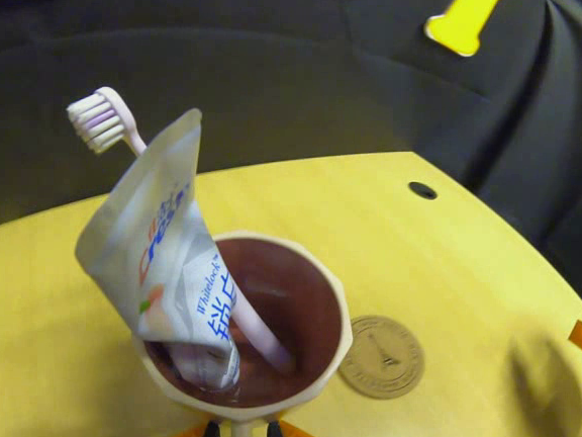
The camera is separated from the white toothpaste tube at (162, 250) by 7.3 cm.
The spot at pixel (446, 98) has a depth from the camera of 51.4 cm.
Between the spot at pixel (53, 331) and the spot at pixel (461, 125), the one closer to the camera is the spot at pixel (53, 331).
